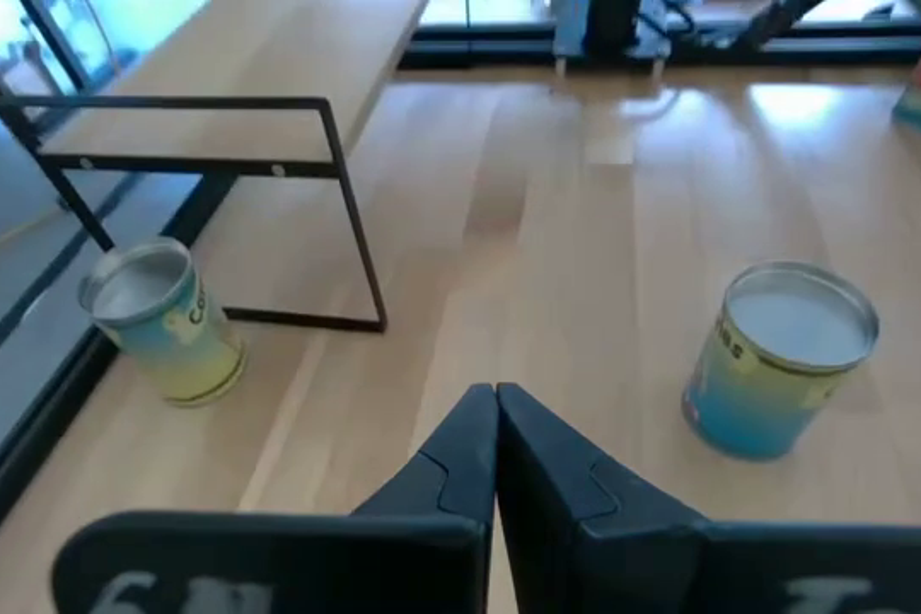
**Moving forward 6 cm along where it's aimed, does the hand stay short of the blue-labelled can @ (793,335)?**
Yep.

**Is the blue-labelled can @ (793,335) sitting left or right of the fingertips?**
right

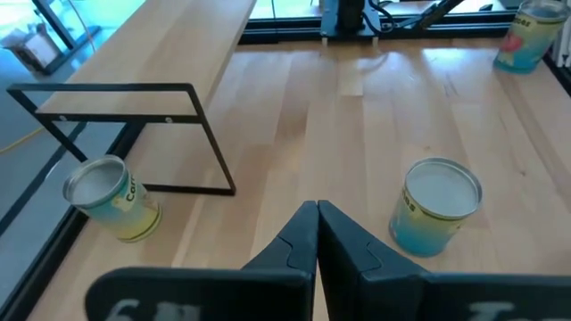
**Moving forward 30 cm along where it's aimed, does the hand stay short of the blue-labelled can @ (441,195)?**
Nope.

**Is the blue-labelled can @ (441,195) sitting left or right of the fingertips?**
right

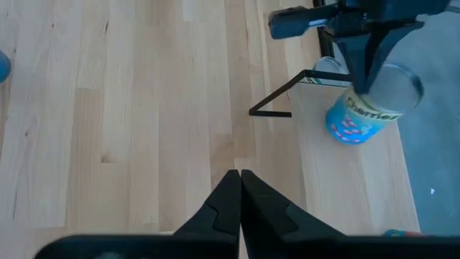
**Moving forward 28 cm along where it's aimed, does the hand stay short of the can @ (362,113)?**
Nope.

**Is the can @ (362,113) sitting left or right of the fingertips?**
right

